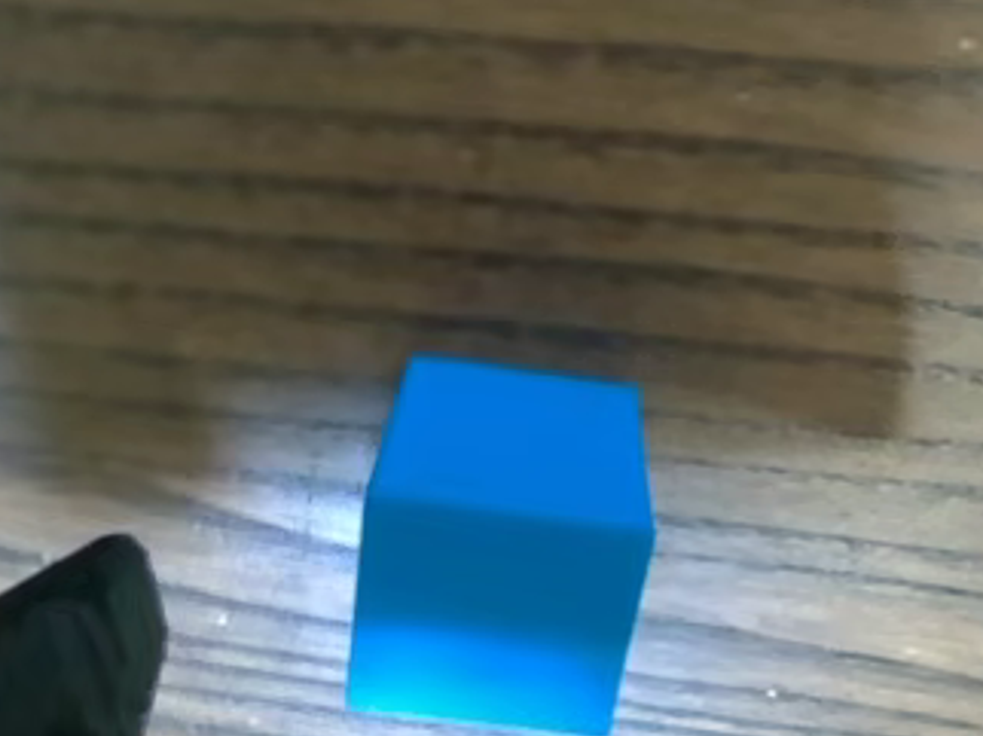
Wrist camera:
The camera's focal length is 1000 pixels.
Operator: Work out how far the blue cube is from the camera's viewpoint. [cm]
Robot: 9.0 cm
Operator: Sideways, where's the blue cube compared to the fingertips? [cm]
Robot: Left: 0.7 cm
